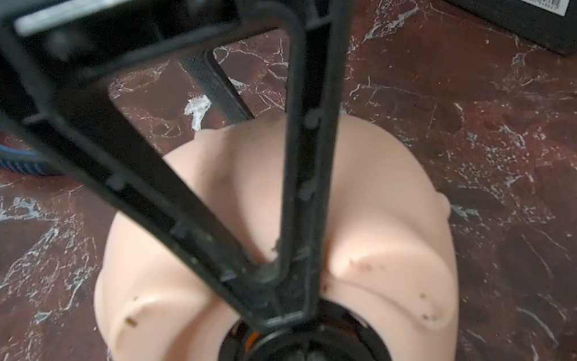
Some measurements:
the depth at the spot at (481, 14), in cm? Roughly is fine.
roughly 31 cm
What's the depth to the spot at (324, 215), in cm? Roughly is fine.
roughly 7 cm
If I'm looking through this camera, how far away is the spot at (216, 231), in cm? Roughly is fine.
roughly 8 cm
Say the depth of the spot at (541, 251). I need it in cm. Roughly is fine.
roughly 19 cm
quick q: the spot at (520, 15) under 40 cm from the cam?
yes
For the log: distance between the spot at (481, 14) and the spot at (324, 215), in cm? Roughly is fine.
roughly 31 cm
